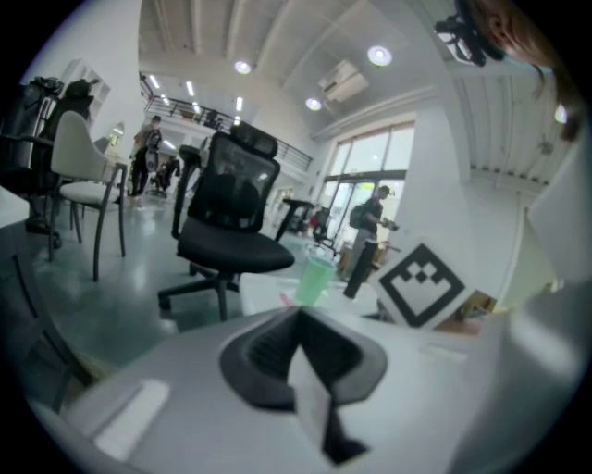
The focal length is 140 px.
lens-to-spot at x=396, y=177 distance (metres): 2.83
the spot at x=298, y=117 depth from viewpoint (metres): 4.77
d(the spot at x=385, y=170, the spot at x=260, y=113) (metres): 4.91
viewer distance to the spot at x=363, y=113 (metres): 3.22
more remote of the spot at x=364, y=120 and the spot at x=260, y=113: spot at x=260, y=113
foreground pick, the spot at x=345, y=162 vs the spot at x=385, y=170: spot at x=385, y=170
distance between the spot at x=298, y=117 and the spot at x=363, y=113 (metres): 2.81
